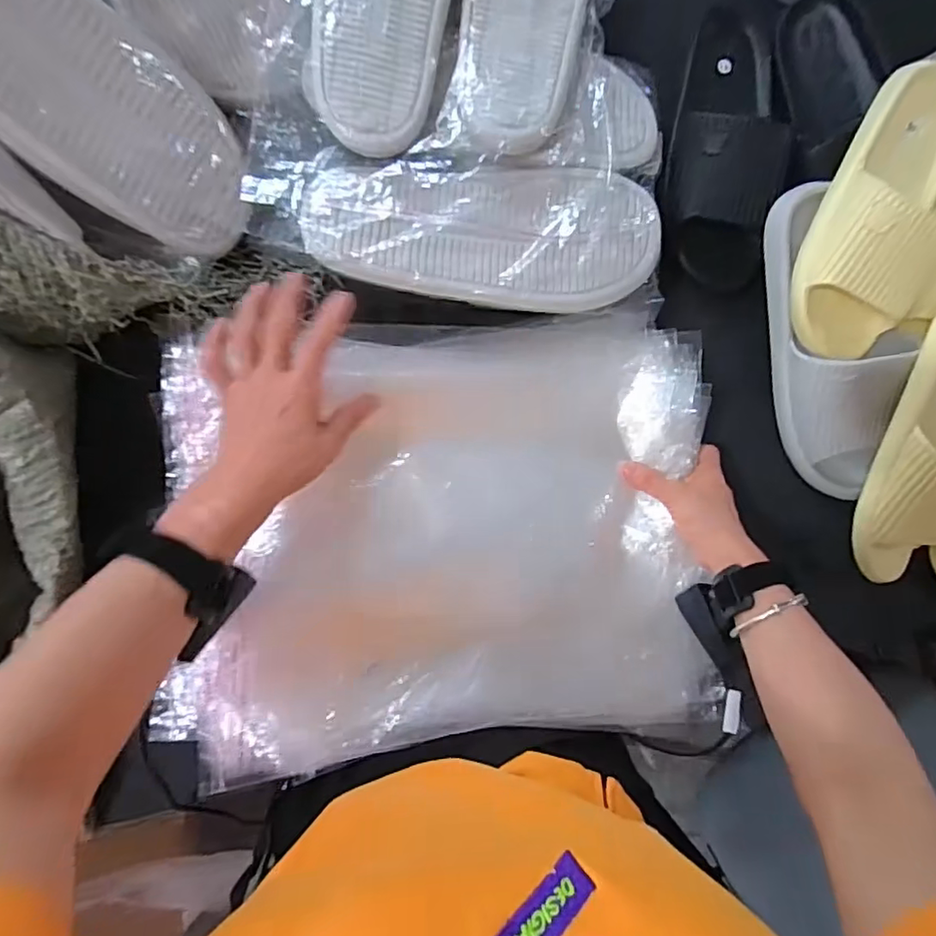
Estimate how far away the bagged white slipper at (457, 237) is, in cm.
46.9
